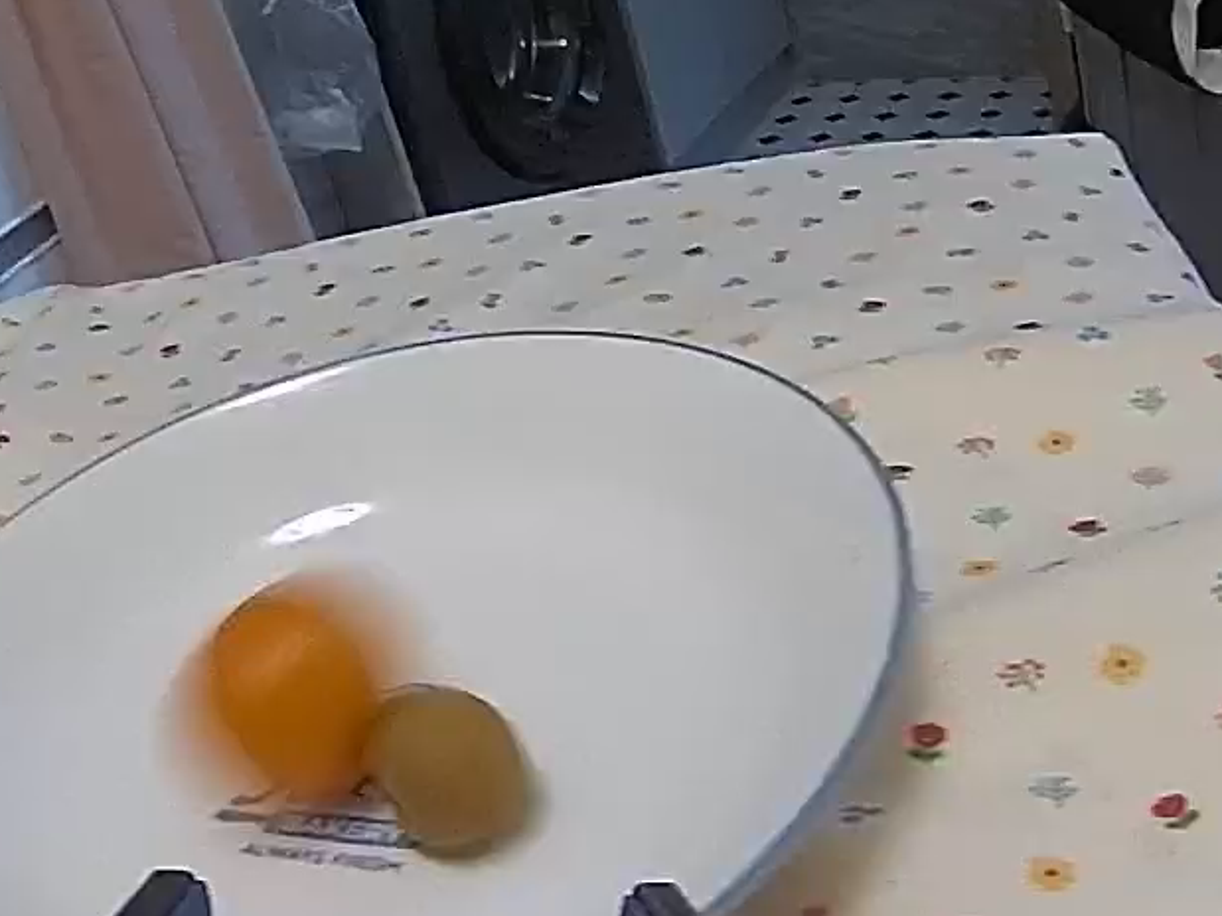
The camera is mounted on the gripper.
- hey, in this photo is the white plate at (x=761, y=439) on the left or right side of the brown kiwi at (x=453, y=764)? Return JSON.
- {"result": "right"}
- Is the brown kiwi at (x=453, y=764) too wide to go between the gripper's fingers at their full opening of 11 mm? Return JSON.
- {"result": true}
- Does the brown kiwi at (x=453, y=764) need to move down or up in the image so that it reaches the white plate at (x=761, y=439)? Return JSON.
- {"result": "up"}
